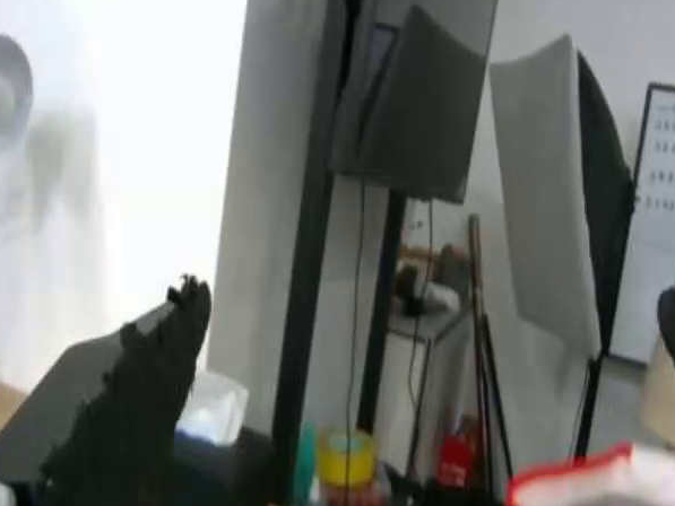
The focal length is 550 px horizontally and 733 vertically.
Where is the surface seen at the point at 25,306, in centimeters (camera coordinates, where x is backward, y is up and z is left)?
(-106.3, -7.7, 57.2)

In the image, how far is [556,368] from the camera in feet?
9.331

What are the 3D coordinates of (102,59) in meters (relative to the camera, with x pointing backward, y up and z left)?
(-0.959, 0.237, 0.384)

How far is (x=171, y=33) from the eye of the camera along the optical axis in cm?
90.0

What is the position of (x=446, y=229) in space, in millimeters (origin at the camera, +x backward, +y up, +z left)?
(-3049, 95, -609)

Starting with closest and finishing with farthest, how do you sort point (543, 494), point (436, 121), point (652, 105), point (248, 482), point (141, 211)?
point (543, 494) → point (248, 482) → point (141, 211) → point (436, 121) → point (652, 105)

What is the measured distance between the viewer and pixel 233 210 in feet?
2.973

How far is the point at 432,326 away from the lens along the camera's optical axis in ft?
7.050

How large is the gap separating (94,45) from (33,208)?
25.8cm

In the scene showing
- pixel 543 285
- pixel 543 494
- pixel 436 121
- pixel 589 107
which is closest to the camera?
pixel 543 494

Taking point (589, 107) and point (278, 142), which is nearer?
point (278, 142)

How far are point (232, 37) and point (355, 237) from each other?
579 millimetres

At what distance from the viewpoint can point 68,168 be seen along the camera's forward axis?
100.6cm

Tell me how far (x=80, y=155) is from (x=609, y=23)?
2572 millimetres

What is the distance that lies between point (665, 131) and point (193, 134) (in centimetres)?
229.0

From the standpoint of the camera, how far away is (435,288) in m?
2.586

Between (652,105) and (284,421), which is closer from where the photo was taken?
(284,421)

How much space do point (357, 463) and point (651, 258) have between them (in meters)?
1.992

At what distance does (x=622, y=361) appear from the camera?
2624 millimetres

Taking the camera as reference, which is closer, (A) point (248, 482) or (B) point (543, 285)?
(A) point (248, 482)

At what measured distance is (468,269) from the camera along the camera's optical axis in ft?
9.151

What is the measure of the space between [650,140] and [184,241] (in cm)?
228.3

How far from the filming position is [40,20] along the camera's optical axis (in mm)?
1011
